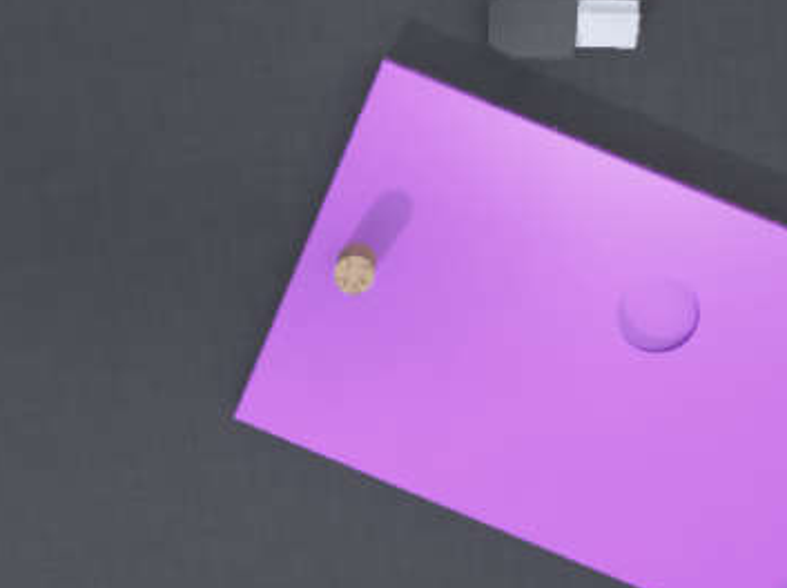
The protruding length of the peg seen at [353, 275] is 15 mm.
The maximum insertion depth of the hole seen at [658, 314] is 4 mm.
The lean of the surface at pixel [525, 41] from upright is 89 degrees.
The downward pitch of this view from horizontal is 75 degrees.
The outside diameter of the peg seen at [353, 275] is 10 mm.
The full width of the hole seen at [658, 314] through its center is 21 mm.
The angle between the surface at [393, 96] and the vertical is 90 degrees.
